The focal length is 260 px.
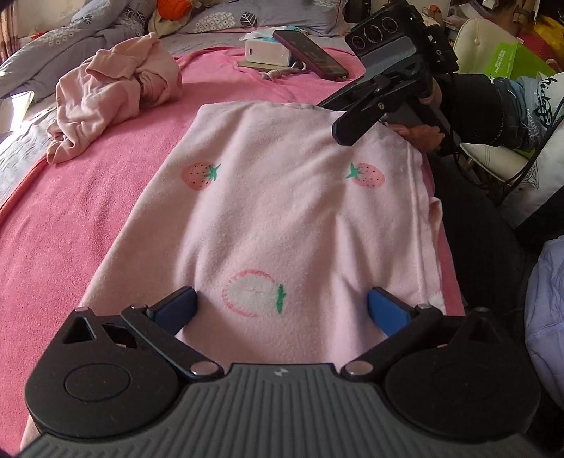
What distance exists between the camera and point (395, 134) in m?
0.22

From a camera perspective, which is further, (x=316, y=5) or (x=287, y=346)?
(x=316, y=5)

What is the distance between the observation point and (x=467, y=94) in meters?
0.21

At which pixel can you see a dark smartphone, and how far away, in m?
(310,55), 0.406 m

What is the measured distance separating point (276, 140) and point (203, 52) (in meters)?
0.58

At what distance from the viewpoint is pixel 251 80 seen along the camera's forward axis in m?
0.40

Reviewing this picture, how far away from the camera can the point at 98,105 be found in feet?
0.84

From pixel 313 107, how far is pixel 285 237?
0.16 m

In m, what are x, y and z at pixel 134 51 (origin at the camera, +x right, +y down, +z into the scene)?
(-0.234, -0.276, 0.293)

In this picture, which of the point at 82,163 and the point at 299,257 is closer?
the point at 299,257

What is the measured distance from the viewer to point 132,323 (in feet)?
0.27

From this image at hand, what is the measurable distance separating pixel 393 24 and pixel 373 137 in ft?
0.39

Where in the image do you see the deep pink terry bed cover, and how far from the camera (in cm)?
(88,218), 17.3 cm

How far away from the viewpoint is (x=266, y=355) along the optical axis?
0.12m

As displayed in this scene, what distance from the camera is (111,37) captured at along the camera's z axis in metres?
0.62

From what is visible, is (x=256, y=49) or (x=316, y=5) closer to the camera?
(x=256, y=49)

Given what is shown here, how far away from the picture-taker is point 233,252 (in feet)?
0.49

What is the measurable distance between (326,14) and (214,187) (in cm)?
100.3

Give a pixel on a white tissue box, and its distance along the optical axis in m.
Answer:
(268, 53), 0.442 m

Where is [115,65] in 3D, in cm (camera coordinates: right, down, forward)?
(-24.7, -23.7, 27.0)
